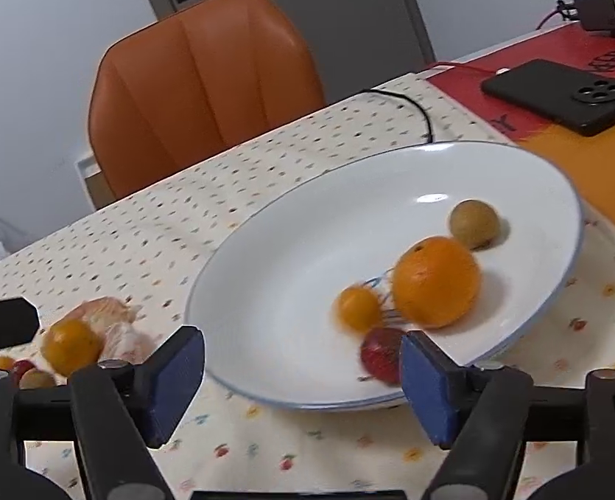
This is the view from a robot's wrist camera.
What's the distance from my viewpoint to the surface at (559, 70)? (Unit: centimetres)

43.5 cm

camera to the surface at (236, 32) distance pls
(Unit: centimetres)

98.6 cm

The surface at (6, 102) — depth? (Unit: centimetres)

175.4 cm

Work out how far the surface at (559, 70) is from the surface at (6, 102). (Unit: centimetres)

191.4 cm

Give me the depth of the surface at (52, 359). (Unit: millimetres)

322 mm

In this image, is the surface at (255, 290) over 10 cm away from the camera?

Yes

